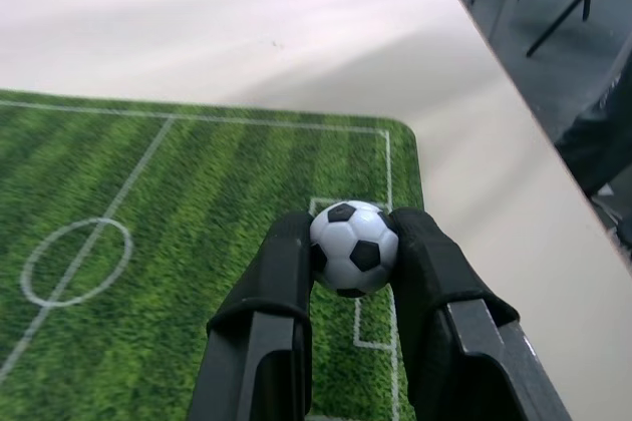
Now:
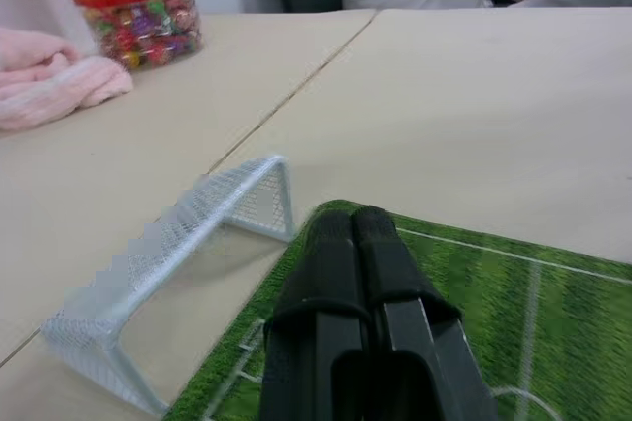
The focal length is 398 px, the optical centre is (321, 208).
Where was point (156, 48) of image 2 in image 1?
out of view
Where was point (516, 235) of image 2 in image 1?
[165, 99]
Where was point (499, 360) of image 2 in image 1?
[93, 199]
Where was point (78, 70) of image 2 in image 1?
out of view
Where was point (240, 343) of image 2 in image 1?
out of view
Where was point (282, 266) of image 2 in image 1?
out of view
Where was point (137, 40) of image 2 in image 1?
out of view
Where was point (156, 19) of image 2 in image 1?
out of view
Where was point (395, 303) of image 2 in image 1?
on the gripper
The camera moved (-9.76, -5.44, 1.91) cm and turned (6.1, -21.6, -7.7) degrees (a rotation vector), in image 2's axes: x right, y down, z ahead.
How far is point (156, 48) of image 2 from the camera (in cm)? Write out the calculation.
In image 1: out of view, so can't triangulate
Depth ≈ 50.3 cm
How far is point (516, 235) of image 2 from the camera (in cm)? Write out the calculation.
In image 1: (165, 99)
Lens distortion: small
Without the rotation = (165, 99) rotated by (-6.1, 21.6, 7.7) degrees = (335, 141)
Shift in x = 335 − 516 = -181 px
Pixels from centre = 335 − 321 = 14 px
Depth = (focal length × move right − pixels from centre × move ahead) / shift = (398 × (-9.76) − 14 × 1.91) / (-181) = (-3884.48 − 26.74) / (-181) = -3911.22 / (-181) = 21.6 cm
